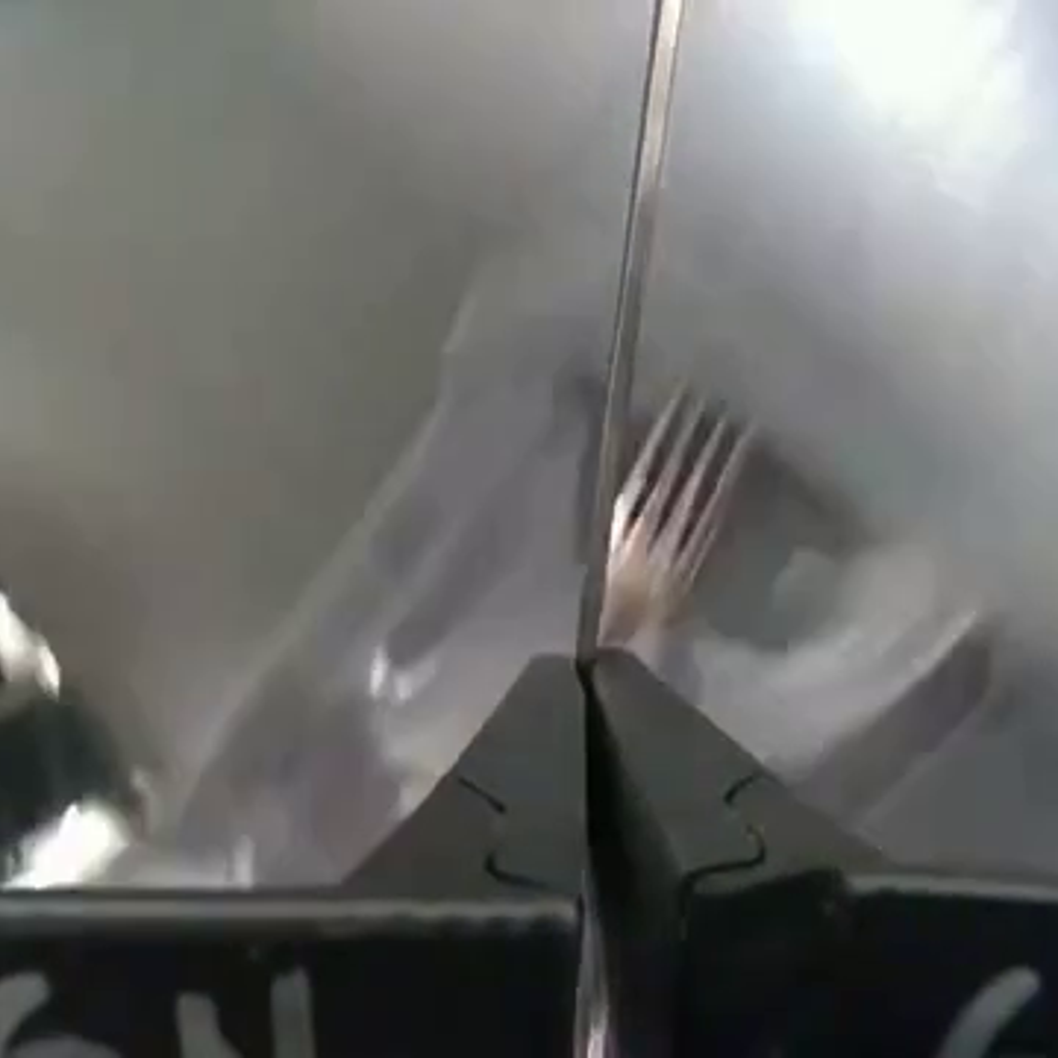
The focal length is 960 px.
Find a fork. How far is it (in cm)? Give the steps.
Pixel: (677, 489)
Endpoints: (614, 502), (711, 546)
Apparent span = √((711 - 614)² + (546 - 502)²) = 107 px
Real span ≈ 2.6 cm
Distance from the camera = focal length × real span / apparent span = 960 × 2.6 / 107 = 23.3 cm
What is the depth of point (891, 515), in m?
0.218
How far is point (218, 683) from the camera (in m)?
0.287
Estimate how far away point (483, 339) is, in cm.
24.3
